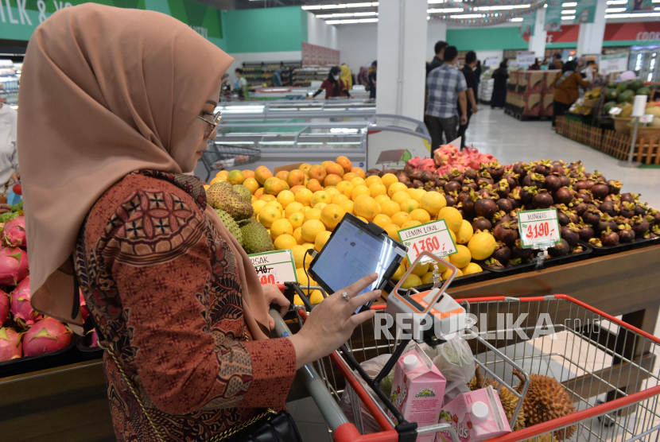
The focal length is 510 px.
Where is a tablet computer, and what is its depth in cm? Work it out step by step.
Location: (356, 257)
Edge pixels: (308, 272), (401, 243)
Size in pixels = √((401 − 308)² + (272 − 243)²) = 97 px
Actual size ≈ 19.1 cm
Distance from the camera = focal length × actual size ÷ size in pixels = 510 × 19.1 ÷ 97 = 100.4 cm
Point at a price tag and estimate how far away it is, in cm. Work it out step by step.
Location: (428, 240)
Edge pixels: (401, 240), (453, 240)
Size in pixels = 453 − 401 = 52 px
Actual size ≈ 14.0 cm
Distance from the camera = focal length × actual size ÷ size in pixels = 510 × 14.0 ÷ 52 = 137.3 cm
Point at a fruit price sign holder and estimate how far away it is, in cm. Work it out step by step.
Location: (539, 231)
Edge pixels: (536, 210), (542, 265)
Size in pixels = √((542 − 536)² + (265 − 210)²) = 55 px
Actual size ≈ 15.9 cm
Distance from the camera = focal length × actual size ÷ size in pixels = 510 × 15.9 ÷ 55 = 147.4 cm
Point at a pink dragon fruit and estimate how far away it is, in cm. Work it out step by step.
Location: (23, 304)
Edge pixels: (20, 282), (26, 324)
Size in pixels = √((26 − 20)² + (324 − 282)²) = 42 px
Actual size ≈ 10.4 cm
Distance from the camera = focal length × actual size ÷ size in pixels = 510 × 10.4 ÷ 42 = 126.3 cm
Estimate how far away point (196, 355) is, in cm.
69.3
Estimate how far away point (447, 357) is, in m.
0.923
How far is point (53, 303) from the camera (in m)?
0.809
